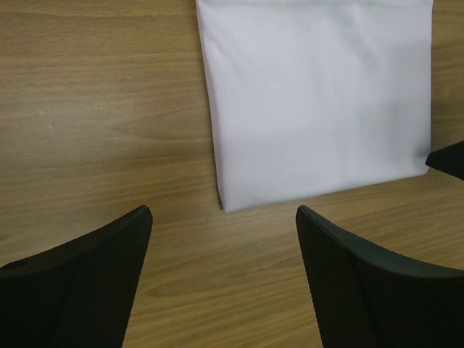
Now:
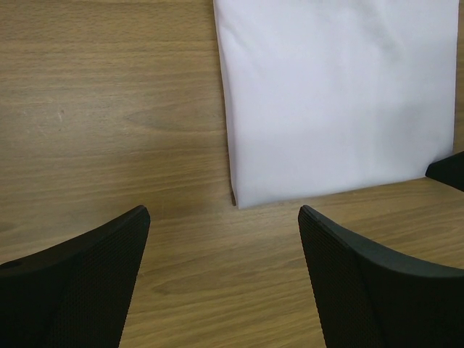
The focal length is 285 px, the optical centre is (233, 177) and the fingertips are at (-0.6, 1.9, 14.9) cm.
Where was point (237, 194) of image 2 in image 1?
[224, 198]
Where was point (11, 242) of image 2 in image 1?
[6, 252]
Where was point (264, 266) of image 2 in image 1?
[254, 267]
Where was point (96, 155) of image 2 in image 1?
[87, 165]
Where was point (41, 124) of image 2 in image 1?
[32, 136]
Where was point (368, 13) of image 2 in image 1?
[346, 22]
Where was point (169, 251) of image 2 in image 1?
[161, 256]
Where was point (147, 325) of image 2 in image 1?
[141, 328]
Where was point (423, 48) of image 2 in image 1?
[399, 54]
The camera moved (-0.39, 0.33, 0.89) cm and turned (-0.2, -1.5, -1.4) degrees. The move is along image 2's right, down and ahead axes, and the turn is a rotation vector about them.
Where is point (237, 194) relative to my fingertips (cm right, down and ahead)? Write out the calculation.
Match in image 1: (224, 198)
Lens distortion: small
With the camera's turn undone = (224, 198) rotated by (0.2, 1.5, 1.4) degrees = (231, 197)
Disparity in x = 231 - 237 = -6 px, too small to triangulate
Estimated depth: about 23.0 cm
Right of the camera = (x - centre x) * depth / focal length = (237 - 233) * 23.0 / 285 = 0.3 cm
Down from the camera = (y - centre y) * depth / focal length = (194 - 177) * 23.0 / 285 = 1.4 cm
Offset = (right, down, depth) - fingertips = (0.3, 1.4, 23.0) - (-0.6, 1.9, 14.9) = (0.9, -0.5, 8.1) cm
Would the fingertips close on that exact spot? no
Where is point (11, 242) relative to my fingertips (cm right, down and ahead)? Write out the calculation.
Match in image 1: (6, 252)
Lens distortion: small
With the camera's turn undone = (6, 252) rotated by (0.2, 1.5, 1.4) degrees = (16, 244)
Disparity in x = 16 - 11 = 5 px, too small to triangulate
Estimated depth: about 19.5 cm
Right of the camera: about -15.4 cm
Down from the camera: about 4.5 cm
Offset = (right, down, depth) - fingertips = (-15.4, 4.5, 19.5) - (-0.6, 1.9, 14.9) = (-14.8, 2.6, 4.6) cm
Would the fingertips close on that exact spot? no
